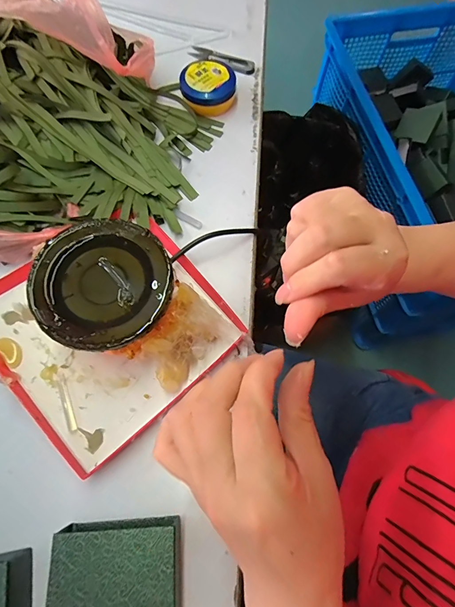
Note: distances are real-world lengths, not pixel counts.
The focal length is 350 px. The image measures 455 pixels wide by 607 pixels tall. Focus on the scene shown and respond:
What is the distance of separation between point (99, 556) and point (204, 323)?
0.628 feet

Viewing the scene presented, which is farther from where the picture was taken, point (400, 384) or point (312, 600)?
point (400, 384)

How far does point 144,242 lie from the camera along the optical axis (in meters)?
0.30

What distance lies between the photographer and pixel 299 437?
0.19 meters

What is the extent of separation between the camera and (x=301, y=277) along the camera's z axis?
21.4 cm

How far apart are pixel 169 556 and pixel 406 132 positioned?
3.702 feet

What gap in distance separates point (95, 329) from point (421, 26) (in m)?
1.20

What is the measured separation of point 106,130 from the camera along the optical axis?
16.16 inches

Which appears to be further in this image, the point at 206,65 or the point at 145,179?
the point at 206,65

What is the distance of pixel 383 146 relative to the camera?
29.43 inches

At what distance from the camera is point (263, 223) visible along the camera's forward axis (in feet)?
3.58

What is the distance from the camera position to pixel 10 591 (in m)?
0.26

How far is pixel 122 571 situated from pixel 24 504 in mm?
145

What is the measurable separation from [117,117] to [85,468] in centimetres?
38.0

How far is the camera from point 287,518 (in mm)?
159

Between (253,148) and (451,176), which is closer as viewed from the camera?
(253,148)

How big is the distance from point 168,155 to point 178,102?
0.310ft

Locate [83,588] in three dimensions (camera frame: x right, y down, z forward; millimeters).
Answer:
(-103, 204, 252)

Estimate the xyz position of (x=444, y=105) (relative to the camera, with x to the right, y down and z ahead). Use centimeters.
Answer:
(61.2, -55.9, 97.4)

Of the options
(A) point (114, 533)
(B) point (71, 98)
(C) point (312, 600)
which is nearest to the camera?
(C) point (312, 600)

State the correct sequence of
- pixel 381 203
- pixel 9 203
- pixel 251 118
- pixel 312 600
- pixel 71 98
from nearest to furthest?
pixel 312 600 < pixel 9 203 < pixel 71 98 < pixel 251 118 < pixel 381 203

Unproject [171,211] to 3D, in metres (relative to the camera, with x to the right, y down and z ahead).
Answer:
(-0.065, -0.107, 0.402)

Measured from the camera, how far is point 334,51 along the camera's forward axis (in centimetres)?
87.2
